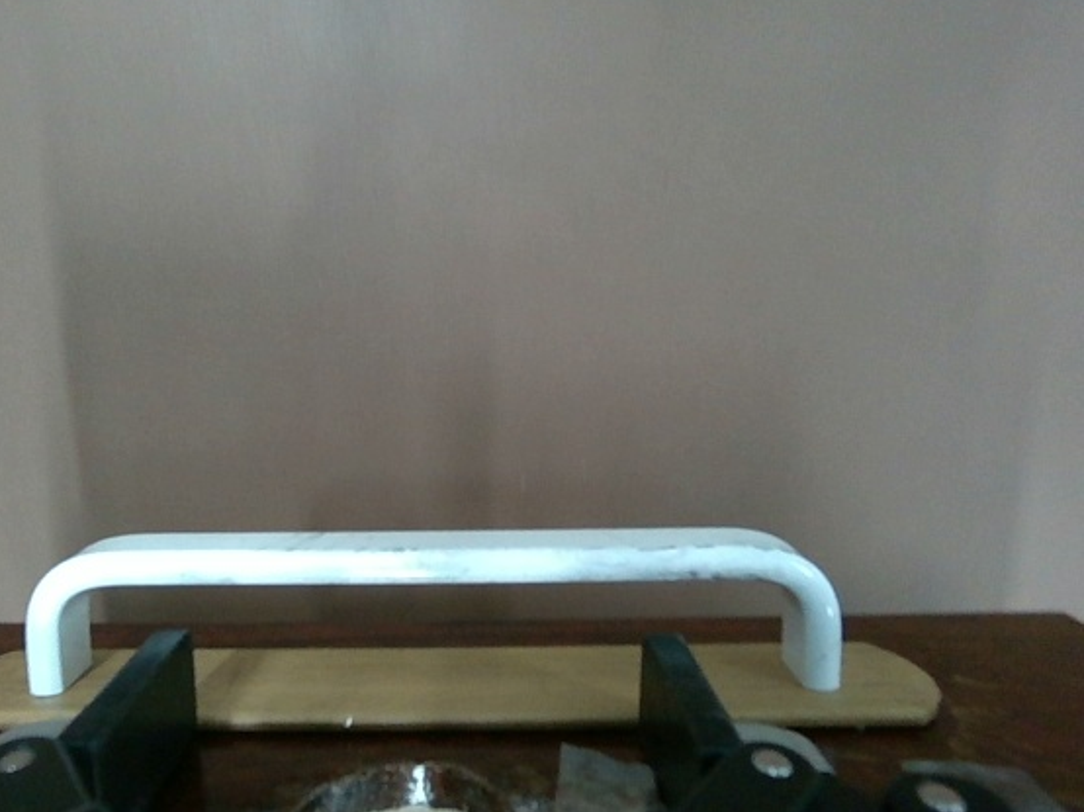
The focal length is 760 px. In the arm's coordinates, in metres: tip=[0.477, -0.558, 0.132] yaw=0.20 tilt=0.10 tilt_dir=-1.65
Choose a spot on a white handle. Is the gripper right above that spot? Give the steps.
White handle: at (421, 560)
Where the gripper would land: (416, 676)
Error right in the picture ≈ 0.001 m
Error up in the picture ≈ 0.023 m
Picture right, in the arm's axes = (cos(yaw), sin(yaw)) = (cos(0.20), sin(0.20)) = (0.980, 0.199)
Picture up, in the arm's axes = (-sin(yaw), cos(yaw)) = (-0.199, 0.980)
Move = error right · picture right + error up · picture up = 0.001 · (0.980, 0.199) + 0.023 · (-0.199, 0.980) = (-0.004, 0.023) m
Target = tip + move = (0.477, -0.558) + (-0.004, 0.023) = (0.473, -0.535) m
Length of the move = √((-0.004)² + 0.023²) = 0.023 m
Lined up (within 0.02 m)? 0.023 ≥ 0.02, so no
